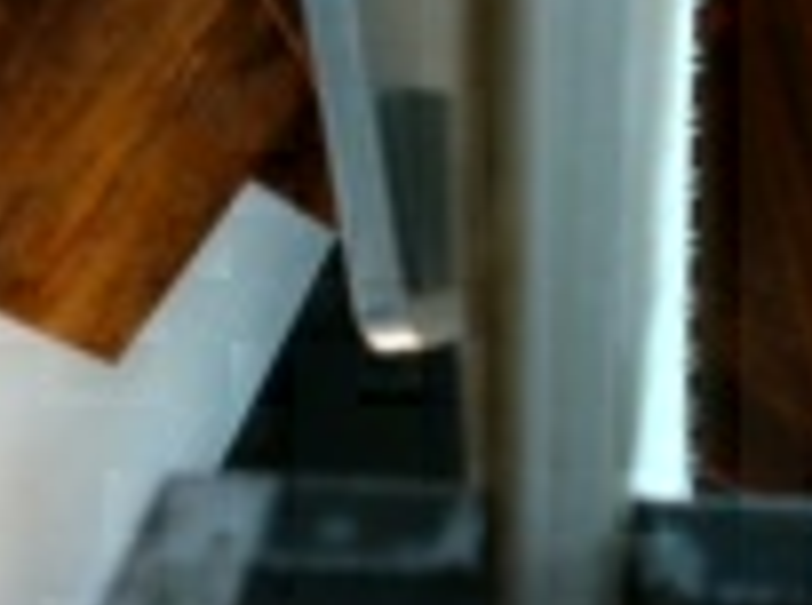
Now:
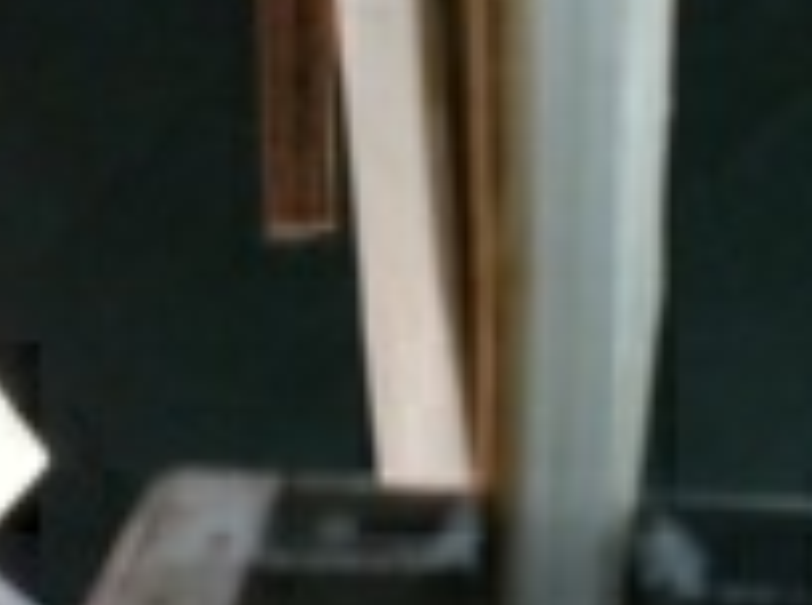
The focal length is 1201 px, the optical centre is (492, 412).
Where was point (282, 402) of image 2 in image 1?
out of view
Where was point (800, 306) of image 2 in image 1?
out of view
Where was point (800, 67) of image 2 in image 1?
out of view
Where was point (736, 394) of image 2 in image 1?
out of view
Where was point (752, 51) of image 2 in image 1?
out of view
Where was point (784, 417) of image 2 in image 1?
out of view
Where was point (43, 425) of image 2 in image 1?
out of view
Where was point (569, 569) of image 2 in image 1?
moved
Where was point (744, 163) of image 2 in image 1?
out of view
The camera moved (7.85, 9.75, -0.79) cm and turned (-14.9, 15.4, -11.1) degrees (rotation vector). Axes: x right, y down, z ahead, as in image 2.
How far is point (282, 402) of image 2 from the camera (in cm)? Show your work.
Same point in image 1: out of view, so can't triangulate
Depth by eye ≈ 69.9 cm
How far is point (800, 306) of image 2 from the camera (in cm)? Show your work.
Same point in image 1: out of view, so can't triangulate
Depth by eye ≈ 64.3 cm
